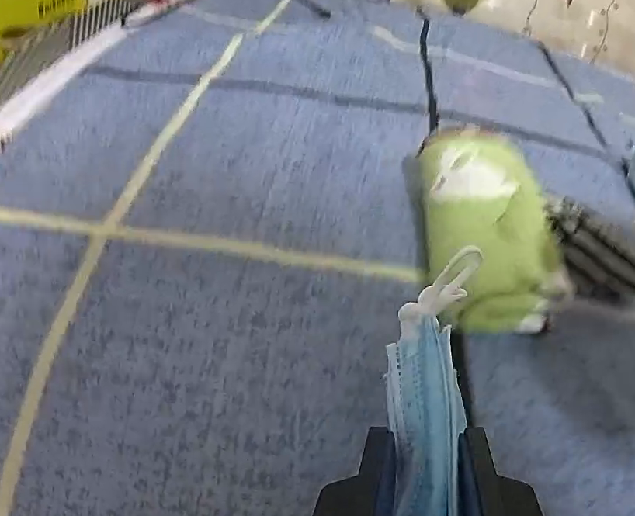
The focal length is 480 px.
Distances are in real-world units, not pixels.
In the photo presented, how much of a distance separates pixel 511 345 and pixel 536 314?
0.02 meters

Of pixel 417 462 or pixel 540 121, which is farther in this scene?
pixel 540 121

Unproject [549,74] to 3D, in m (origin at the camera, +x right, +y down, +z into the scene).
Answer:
(0.246, -0.215, 0.461)

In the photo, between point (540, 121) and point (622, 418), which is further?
point (540, 121)

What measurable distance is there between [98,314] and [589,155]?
13.88 inches

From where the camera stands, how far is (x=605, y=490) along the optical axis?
5.57 inches

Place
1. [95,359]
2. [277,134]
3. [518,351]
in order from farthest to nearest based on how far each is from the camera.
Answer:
[277,134], [518,351], [95,359]

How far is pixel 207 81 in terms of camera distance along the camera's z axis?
0.32 m

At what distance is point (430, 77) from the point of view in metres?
0.38

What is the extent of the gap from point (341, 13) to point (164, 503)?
0.49 meters

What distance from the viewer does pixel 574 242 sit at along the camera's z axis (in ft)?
0.69

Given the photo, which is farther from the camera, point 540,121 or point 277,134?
point 540,121

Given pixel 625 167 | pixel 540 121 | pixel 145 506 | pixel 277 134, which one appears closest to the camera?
pixel 145 506

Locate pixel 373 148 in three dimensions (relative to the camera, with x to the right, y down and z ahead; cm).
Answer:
(3.1, -6.6, 28.1)

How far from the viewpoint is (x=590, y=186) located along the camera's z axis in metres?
0.29

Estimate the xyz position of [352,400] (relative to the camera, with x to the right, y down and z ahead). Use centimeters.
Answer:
(1.2, 5.1, 16.4)

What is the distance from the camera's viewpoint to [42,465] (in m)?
0.13

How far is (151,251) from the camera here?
205mm

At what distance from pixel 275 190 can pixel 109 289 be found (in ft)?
0.32

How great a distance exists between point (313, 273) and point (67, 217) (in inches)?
5.05

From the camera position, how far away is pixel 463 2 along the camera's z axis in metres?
0.54

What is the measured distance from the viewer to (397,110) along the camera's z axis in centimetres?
32.1

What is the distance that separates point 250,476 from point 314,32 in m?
0.40
